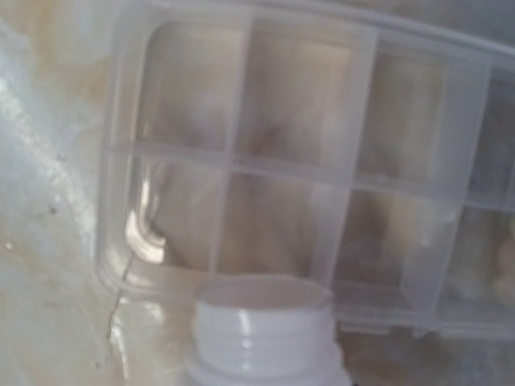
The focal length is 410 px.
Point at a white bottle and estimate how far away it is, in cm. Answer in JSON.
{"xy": [263, 329], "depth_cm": 6.5}
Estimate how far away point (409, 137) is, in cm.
9.9
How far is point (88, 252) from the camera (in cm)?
10.4
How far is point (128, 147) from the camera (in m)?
0.099
